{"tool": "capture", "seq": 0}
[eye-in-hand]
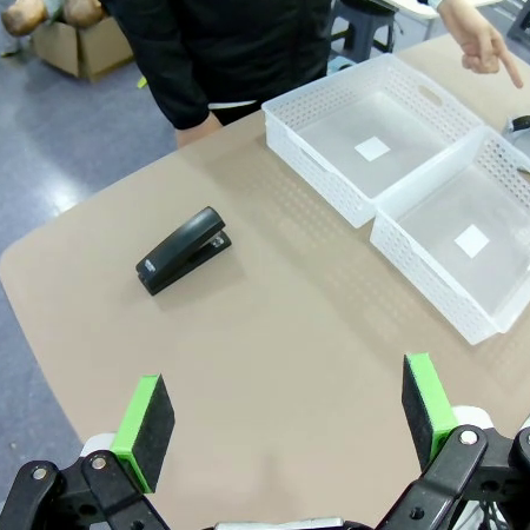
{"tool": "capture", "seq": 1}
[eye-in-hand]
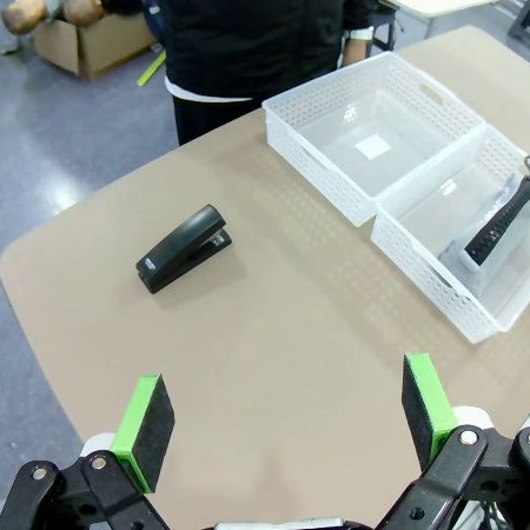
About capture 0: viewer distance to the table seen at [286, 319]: 0.487 meters
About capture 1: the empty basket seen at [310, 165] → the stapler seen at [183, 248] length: 0.208 meters
